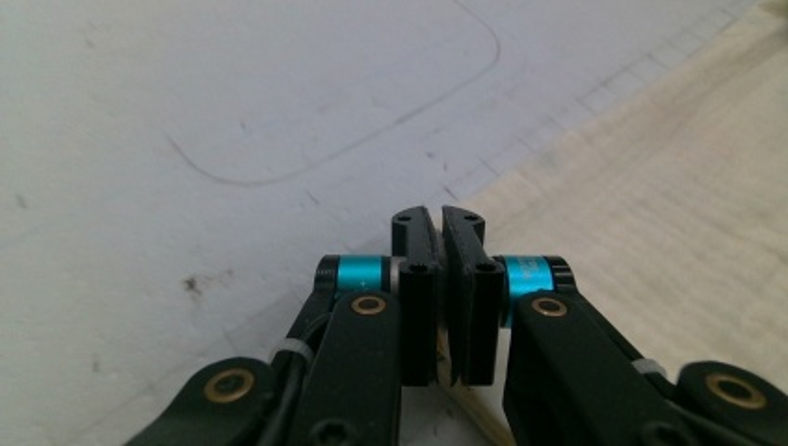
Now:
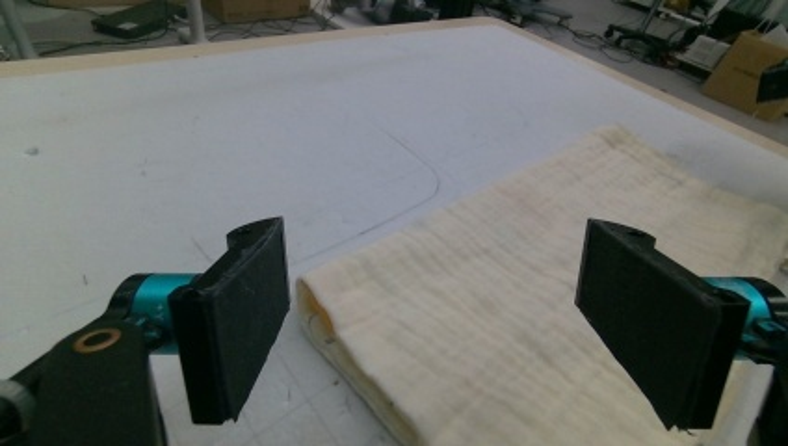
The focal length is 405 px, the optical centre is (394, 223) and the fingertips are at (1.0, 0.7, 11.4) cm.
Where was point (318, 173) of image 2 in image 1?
[334, 38]
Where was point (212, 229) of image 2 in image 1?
[193, 123]
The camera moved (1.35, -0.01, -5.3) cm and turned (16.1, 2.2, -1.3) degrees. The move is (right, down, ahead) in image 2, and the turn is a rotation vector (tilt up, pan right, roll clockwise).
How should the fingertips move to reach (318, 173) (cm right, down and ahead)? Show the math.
Same point in image 1: (334, 38)
Lens distortion: small, but the point shifts too little to triangulate reliably
Depth by eye ≈ 23.7 cm
Right of the camera = (x - centre x) * depth / focal length = (318 - 394) * 23.7 / 405 = -4.4 cm
Down from the camera = (y - centre y) * depth / focal length = (173 - 223) * 23.7 / 405 = -2.9 cm
Offset = (right, down, depth) - fingertips = (-4.4, -2.9, 23.7) - (1.0, 0.7, 11.4) = (-5.4, -3.6, 12.3) cm
Between the fingers? no
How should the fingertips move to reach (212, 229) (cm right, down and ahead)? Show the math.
Same point in image 1: (193, 123)
Lens distortion: small
With the camera's turn undone = (193, 123) rotated by (-16.1, -2.2, 1.3) degrees = (181, 233)
Parallax in x = 181 - 212 = -31 px
Pixels from centre = 181 - 394 = -213 px
Depth = (focal length * move right - pixels from centre * move ahead) / parallax = (405 * 1.35 - (-213) * (-5.3)) / (-31) = (546.75 - 1128.9) / (-31) = -582.15 / (-31) = 18.8 cm
Right of the camera = (x - centre x) * depth / focal length = (212 - 394) * 18.8 / 405 = -8.4 cm
Down from the camera = (y - centre y) * depth / focal length = (229 - 223) * 18.8 / 405 = 0.3 cm
Offset = (right, down, depth) - fingertips = (-8.4, 0.3, 18.8) - (1.0, 0.7, 11.4) = (-9.4, -0.4, 7.4) cm
Between the fingers? no
